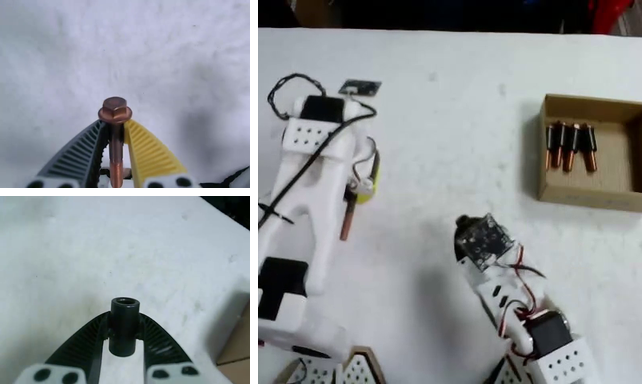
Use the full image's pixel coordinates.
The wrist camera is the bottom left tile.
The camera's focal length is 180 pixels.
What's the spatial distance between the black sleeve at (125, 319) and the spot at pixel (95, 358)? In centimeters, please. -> 3.5 cm
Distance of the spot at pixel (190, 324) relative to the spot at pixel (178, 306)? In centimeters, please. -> 2.5 cm
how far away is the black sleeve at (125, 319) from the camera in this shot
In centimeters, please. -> 11.9 cm
